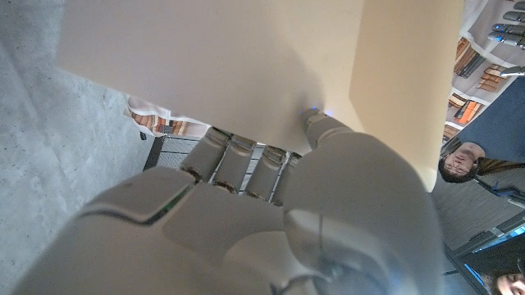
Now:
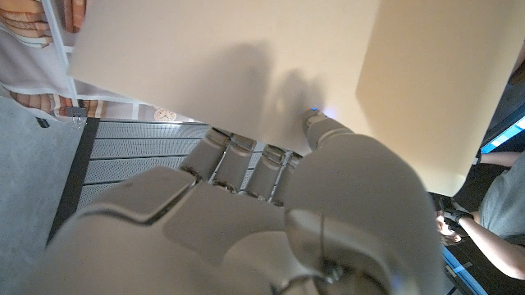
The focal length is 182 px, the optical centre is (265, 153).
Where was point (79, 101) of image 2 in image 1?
[170, 121]
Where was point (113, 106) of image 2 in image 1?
[192, 126]
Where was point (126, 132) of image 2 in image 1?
[184, 147]
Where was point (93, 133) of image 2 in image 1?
[160, 147]
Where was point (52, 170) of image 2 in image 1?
[132, 174]
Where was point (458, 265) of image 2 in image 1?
out of view
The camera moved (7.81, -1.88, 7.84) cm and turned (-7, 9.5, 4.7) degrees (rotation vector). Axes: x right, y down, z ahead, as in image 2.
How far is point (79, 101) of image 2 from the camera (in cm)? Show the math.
Match in image 1: (170, 121)
Lens distortion: small
Corrected for the turn = (170, 121) rotated by (7, -9.5, -4.7) degrees = (120, 103)
Shift in x = 120 - 79 = 41 px
Pixels from centre = 120 - 265 = -145 px
Depth = (focal length × move right - pixels from centre × move ahead) / shift = (182 × 7.81 - (-145) × 7.84) / 41 = (1421.42 - (-1136.8)) / 41 = 2558.22 / 41 = 62.4 cm
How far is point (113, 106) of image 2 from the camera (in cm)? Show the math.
Match in image 1: (192, 126)
Lens distortion: small
Corrected for the turn = (192, 126) rotated by (7, -9.5, -4.7) degrees = (148, 107)
Shift in x = 148 - 113 = 35 px
Pixels from centre = 148 - 265 = -117 px
Depth = (focal length × move right - pixels from centre × move ahead) / shift = (182 × 7.81 - (-117) × 7.84) / 35 = (1421.42 - (-917.28)) / 35 = 2338.7 / 35 = 66.8 cm
